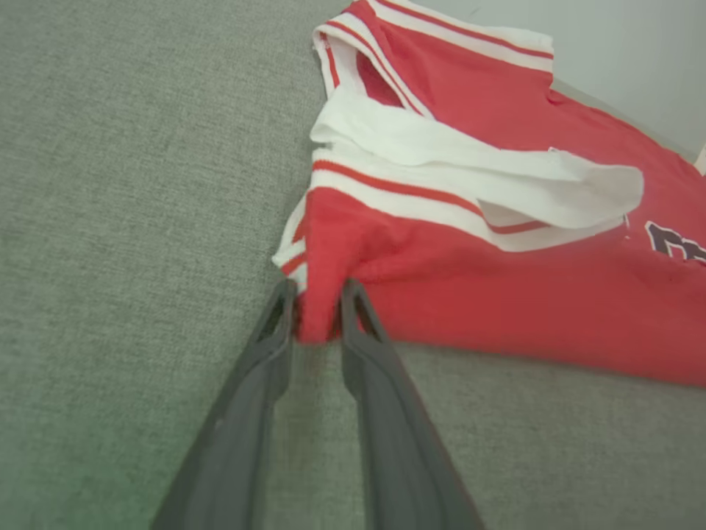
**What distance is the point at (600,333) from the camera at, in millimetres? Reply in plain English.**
The camera depth at the point at (600,333) is 166 millimetres.

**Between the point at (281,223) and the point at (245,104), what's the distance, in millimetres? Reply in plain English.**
In the real scene, the point at (281,223) and the point at (245,104) are separated by 62 millimetres, point to point.

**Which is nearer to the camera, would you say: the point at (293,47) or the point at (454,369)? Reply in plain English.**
Between the point at (454,369) and the point at (293,47), the nearer to the camera turns out to be the point at (454,369).

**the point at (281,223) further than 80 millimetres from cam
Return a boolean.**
True

